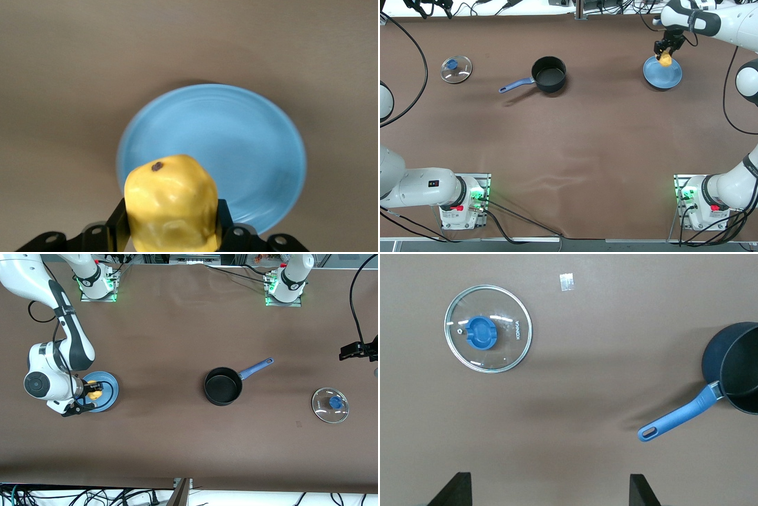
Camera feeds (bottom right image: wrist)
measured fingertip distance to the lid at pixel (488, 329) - 376 millimeters
